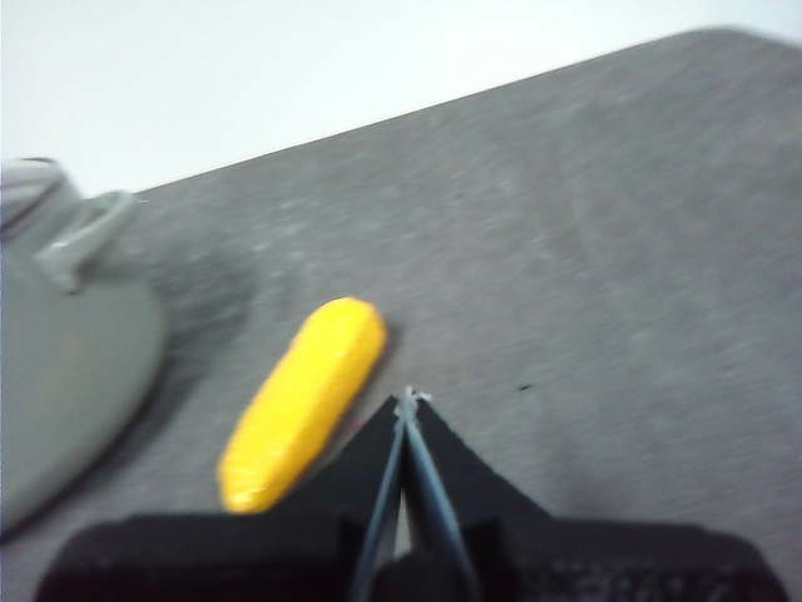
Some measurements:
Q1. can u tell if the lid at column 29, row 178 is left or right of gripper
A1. Left

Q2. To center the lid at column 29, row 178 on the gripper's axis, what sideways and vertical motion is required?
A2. 209 mm left, 21 mm up

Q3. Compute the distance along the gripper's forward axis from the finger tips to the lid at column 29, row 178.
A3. 209 mm

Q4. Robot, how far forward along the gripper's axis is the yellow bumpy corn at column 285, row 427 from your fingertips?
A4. 128 mm

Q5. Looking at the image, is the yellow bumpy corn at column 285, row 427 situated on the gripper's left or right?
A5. Left

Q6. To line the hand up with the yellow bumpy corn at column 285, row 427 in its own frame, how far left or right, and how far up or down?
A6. 61 mm left, 84 mm down

